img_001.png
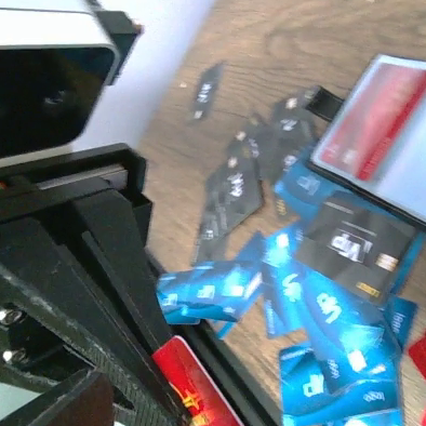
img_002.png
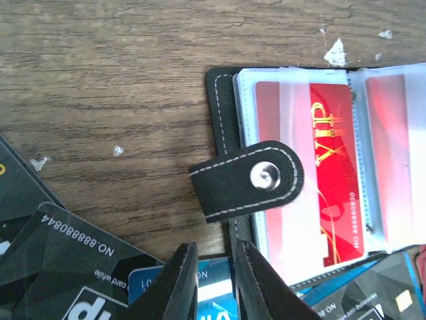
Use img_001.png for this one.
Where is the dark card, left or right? right
